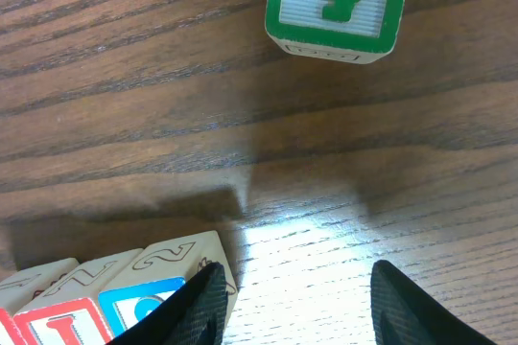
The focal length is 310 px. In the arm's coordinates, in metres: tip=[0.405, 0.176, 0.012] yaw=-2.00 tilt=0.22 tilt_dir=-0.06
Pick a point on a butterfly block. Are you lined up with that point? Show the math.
Butterfly block: pixel (59, 319)
Spot straight below the gripper: (299, 251)
Gap right in the image ≈ -0.072 m
Gap up in the image ≈ -0.012 m
Image right, in the arm's axes = (cos(yaw), sin(yaw)) = (cos(-2.00), sin(-2.00)) = (-0.416, -0.909)
Image up, in the arm's axes = (-sin(yaw), cos(yaw)) = (0.909, -0.416)
Move = gap right * image right + gap up * image up = -0.072 * (-0.416, -0.909) + (-0.012) * (0.909, -0.416) = (0.019, 0.070) m
Target = tip + move = (0.405, 0.176) + (0.019, 0.070) = (0.424, 0.246) m
Length of the move = sqrt(0.019^2 + 0.070^2) = 0.073 m
Lined up (within 0.02 m)? 0.073 >= 0.02, so no
